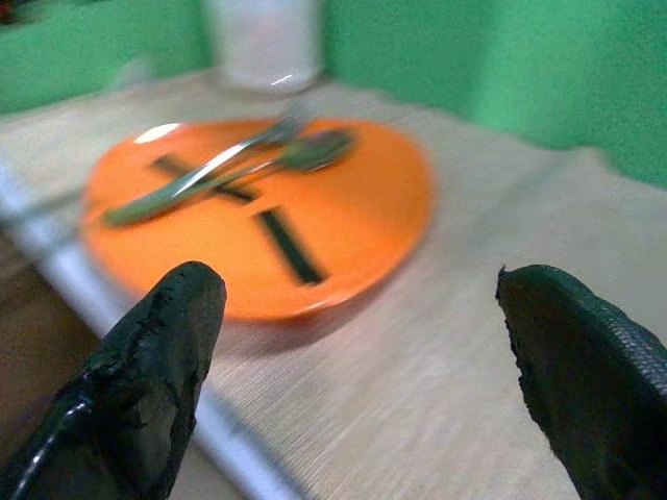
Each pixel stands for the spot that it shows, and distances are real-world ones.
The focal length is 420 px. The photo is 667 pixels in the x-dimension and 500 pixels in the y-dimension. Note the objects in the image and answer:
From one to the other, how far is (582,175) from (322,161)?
0.20 metres

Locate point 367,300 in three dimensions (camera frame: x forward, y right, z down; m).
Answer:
(0.227, 0.018, 0.028)

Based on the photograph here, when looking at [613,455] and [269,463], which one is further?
[269,463]

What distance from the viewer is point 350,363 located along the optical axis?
0.653 feet

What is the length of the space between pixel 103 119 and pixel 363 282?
33.9 centimetres

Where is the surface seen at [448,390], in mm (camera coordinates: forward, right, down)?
(189, 51, 64)

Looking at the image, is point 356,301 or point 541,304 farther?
point 356,301

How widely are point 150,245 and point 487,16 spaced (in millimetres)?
318

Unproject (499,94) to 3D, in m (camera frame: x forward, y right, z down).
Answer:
(0.372, 0.146, -0.137)

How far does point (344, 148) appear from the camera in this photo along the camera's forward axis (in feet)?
1.08

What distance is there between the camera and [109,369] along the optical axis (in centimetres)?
6.1

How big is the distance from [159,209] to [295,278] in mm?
112

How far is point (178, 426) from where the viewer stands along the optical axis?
74mm

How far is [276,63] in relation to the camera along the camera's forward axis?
1.408 feet

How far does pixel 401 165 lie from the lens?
12.34 inches

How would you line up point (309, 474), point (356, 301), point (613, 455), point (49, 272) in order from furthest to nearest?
point (49, 272) > point (356, 301) > point (309, 474) > point (613, 455)

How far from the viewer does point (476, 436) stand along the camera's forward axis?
0.569 ft

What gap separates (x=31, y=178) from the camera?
338mm

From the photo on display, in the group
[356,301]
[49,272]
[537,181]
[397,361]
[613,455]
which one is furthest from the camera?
[537,181]

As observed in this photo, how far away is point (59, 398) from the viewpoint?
0.187 ft

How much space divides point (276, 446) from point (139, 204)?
179 millimetres

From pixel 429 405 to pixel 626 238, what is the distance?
0.604 ft

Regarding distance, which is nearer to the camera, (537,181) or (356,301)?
(356,301)
